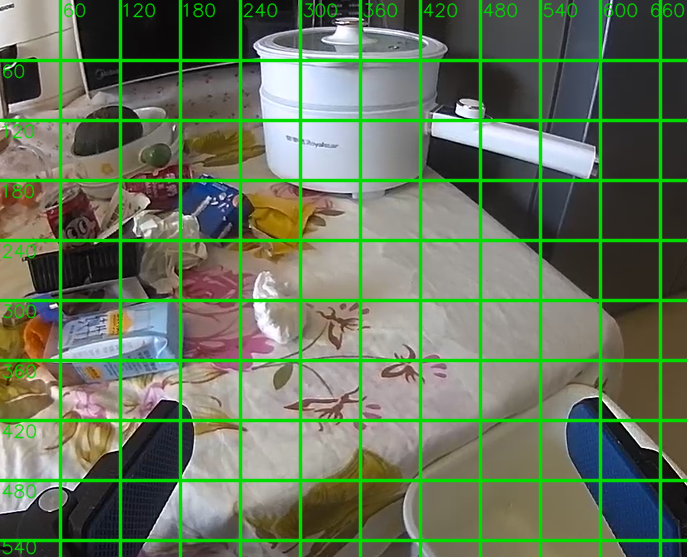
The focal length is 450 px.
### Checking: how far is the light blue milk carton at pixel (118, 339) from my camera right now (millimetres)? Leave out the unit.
310

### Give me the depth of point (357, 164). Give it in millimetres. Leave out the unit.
497

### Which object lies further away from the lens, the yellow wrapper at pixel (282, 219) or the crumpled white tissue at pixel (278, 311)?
yellow wrapper

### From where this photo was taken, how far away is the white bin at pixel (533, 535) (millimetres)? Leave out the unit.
428

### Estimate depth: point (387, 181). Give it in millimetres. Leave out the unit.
522

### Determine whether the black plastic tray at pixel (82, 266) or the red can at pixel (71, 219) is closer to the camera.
black plastic tray

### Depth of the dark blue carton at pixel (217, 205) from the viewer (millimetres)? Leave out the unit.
460

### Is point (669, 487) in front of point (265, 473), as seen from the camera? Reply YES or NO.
YES

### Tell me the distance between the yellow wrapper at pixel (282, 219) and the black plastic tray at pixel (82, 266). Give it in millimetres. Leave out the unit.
216

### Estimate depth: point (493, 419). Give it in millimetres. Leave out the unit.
306

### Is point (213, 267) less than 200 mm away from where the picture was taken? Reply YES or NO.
NO

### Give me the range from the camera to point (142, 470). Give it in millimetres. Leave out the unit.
84

